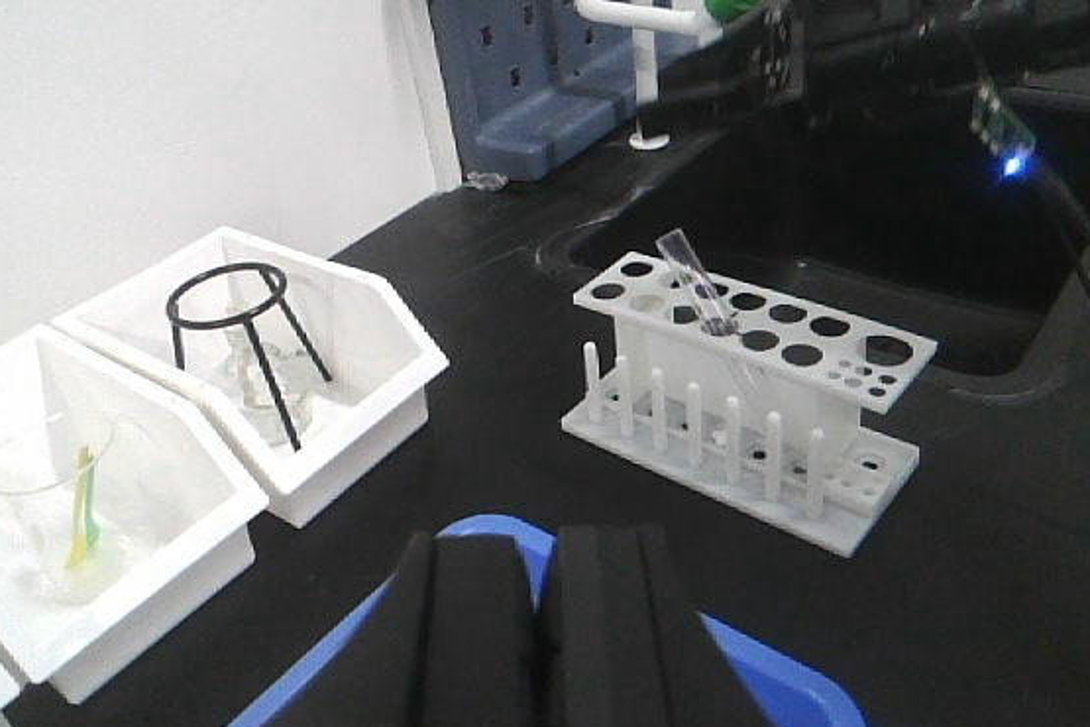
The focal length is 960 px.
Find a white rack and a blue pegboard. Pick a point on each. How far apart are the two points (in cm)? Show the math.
White rack: pixel (747, 417), depth ≈ 61.2 cm
Blue pegboard: pixel (539, 77), depth ≈ 108.0 cm
Difference across the image ≈ 37.5 cm
Depth difference = 108.0 - 61.2 = 46.8 cm
Total distance = sqrt(difference across the image^2 + depth difference^2) = sqrt(37.5^2 + 46.8^2) = 60.0 cm
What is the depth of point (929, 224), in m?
1.025
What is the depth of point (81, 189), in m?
0.744
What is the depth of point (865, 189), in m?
1.073
